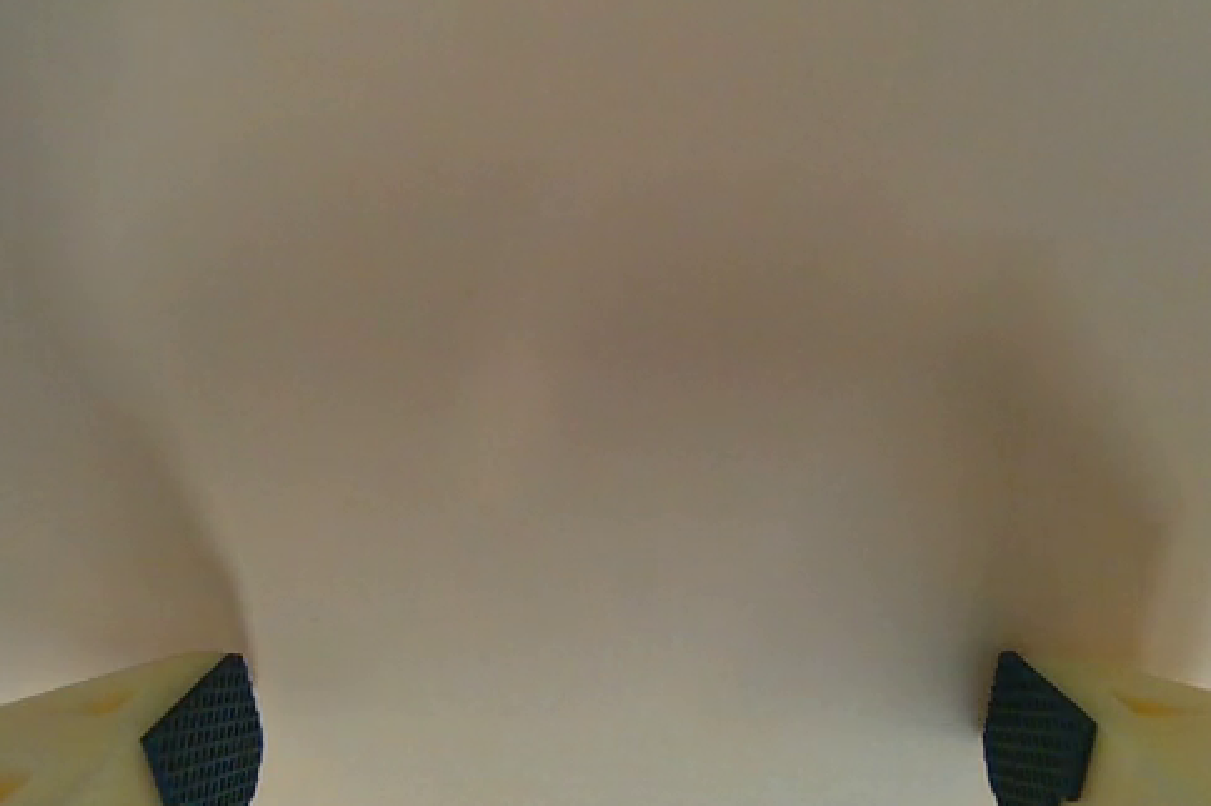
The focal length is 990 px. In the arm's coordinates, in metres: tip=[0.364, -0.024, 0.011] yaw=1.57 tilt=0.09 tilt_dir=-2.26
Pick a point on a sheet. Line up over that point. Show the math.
Sheet: pixel (619, 321)
Spot straight below the gripper: (627, 678)
Error right in the picture ≈ 0.000 m
Error up in the picture ≈ 0.038 m
Picture right, in the arm's axes = (cos(yaw), sin(yaw)) = (cos(1.57), sin(1.57)) = (0.001, 1.000)
Picture up, in the arm's axes = (-sin(yaw), cos(yaw)) = (-1.000, 0.001)
Move = error right * picture right + error up * picture up = 0.000 * (0.001, 1.000) + 0.038 * (-1.000, 0.001) = (-0.038, 0.000) m
New position = tip + move = (0.364, -0.024) + (-0.038, 0.000) = (0.326, -0.024) m
Distance to move = sqrt((-0.038)^2 + 0.000^2) = 0.038 m
Already lined up (within 0.02 m)? 0.038 >= 0.02, so no
